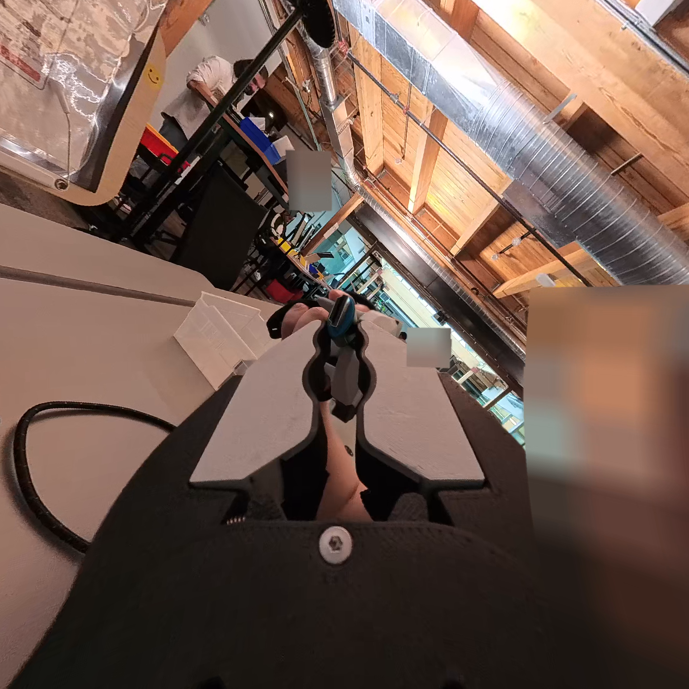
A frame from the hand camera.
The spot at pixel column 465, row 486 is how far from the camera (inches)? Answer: Approximately 2.5 inches.
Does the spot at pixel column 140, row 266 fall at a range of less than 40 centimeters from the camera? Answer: No.
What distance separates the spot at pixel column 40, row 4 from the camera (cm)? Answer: About 25.5 centimeters.
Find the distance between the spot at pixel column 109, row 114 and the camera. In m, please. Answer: Depth: 0.338 meters.
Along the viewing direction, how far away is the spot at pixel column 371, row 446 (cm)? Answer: Close to 7.1 centimeters.
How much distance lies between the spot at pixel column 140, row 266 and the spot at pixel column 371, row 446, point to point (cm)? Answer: About 74.4 centimeters apart.
